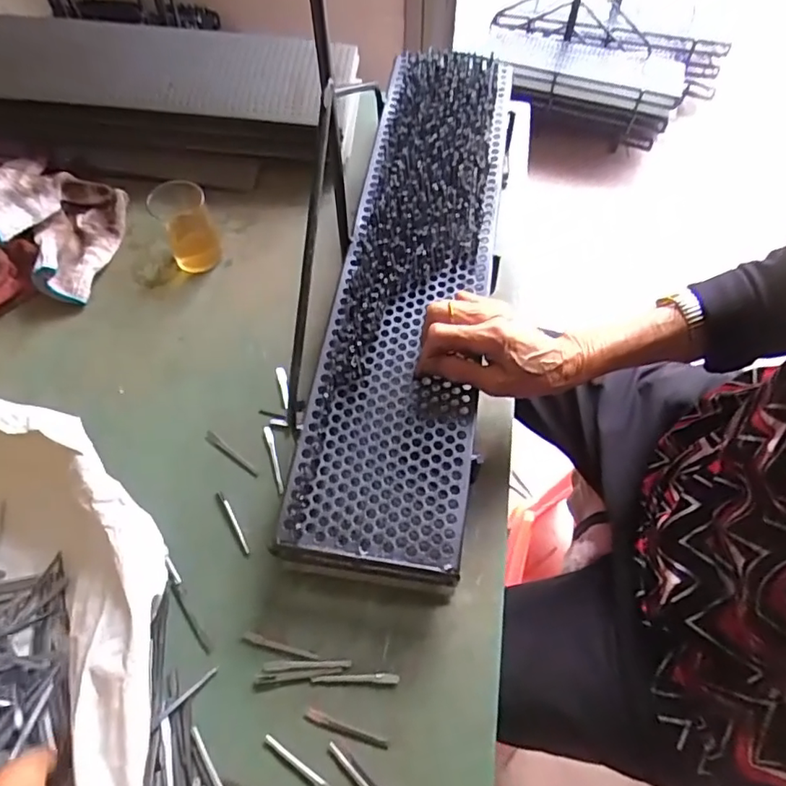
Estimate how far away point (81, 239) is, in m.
0.602
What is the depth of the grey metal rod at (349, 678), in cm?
43.6
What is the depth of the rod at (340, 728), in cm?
42.3
